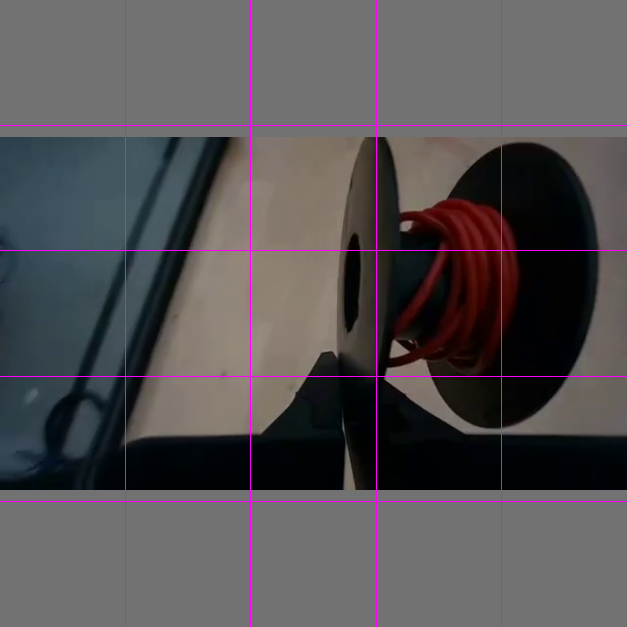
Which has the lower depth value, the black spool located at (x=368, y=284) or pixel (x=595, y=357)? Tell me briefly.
It's the black spool located at (x=368, y=284).

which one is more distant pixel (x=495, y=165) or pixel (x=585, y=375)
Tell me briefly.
The farther one is pixel (x=585, y=375).

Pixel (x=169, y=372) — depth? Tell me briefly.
Roughly 33.2 cm.

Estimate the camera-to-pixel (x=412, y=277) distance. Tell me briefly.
Around 8.5 cm.

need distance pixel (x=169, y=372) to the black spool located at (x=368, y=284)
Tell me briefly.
Looks like 30.9 cm.

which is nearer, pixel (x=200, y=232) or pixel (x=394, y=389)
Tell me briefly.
It looks like pixel (x=394, y=389) is nearer.

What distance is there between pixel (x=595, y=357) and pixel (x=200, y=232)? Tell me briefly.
Approximately 40.4 cm.

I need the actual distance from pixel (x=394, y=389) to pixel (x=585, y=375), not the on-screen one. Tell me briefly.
I'd say 25.3 cm.

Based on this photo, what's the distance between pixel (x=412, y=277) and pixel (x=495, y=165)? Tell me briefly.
About 4.5 cm, straight-line.

